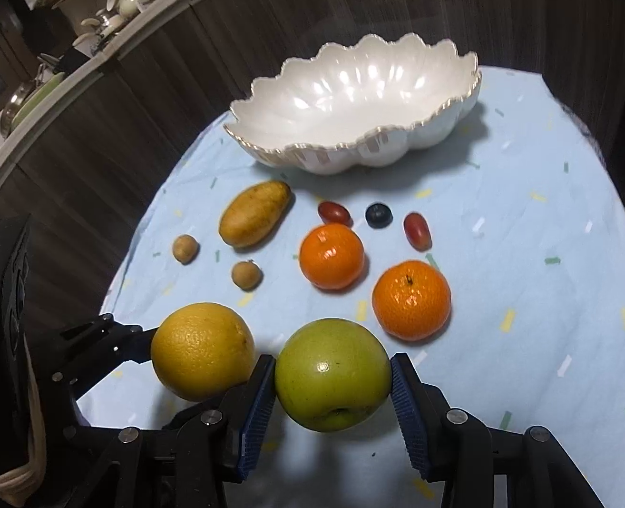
Looking at this photo, what's the depth of the green apple at <332, 375> in cm? Leave out the unit.
9.6
The point at <395, 362> is how far from the camera in cm? Leave out the unit.
10.5
Tell me how far into the scene the point at <288, 105> sits, measured from the camera. Give it in cm. Leave out the unit.
37.0
How far does the camera sit from the point at <144, 84> in cm? Leave out the unit.
71.7
Which is farther away in this picture, the point at <382, 496> or the point at <463, 328>?
point at <463, 328>
The point at <119, 324> — depth in cm? Leave out the unit.
15.5
